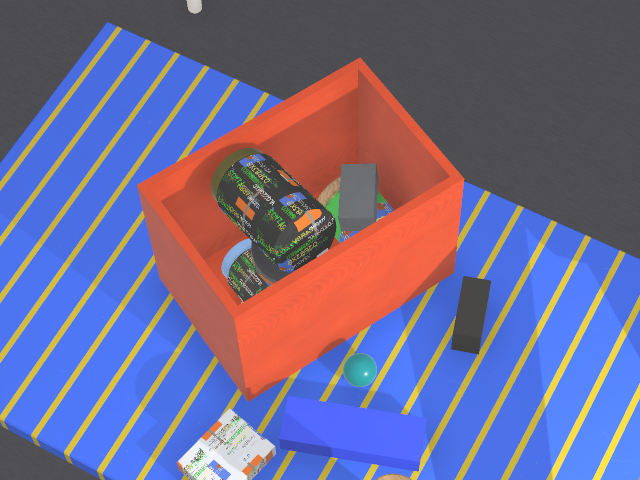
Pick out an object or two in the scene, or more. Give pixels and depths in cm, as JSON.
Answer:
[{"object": "jar", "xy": [272, 209], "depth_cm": 167.5}]

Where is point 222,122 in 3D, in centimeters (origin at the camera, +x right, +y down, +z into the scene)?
(-12.6, -15.2, 200.8)

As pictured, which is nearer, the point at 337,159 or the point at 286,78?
the point at 337,159

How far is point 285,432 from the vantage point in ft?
5.782

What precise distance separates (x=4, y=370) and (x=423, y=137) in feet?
1.876

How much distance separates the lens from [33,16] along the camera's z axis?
3039 millimetres

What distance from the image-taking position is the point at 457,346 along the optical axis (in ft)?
6.009

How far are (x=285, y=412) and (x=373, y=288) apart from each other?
17.4cm

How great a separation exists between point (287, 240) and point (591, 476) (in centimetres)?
44.7

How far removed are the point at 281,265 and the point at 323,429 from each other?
20.9 cm

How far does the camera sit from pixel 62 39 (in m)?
3.009

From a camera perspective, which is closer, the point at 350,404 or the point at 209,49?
the point at 350,404

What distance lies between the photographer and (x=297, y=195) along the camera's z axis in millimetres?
1684

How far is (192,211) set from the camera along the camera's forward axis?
1800mm

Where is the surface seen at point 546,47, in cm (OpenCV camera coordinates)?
(43.5, -36.9, 297.1)

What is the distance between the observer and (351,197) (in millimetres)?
1818

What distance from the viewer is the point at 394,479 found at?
1.627m

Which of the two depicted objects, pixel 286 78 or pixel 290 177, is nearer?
pixel 290 177
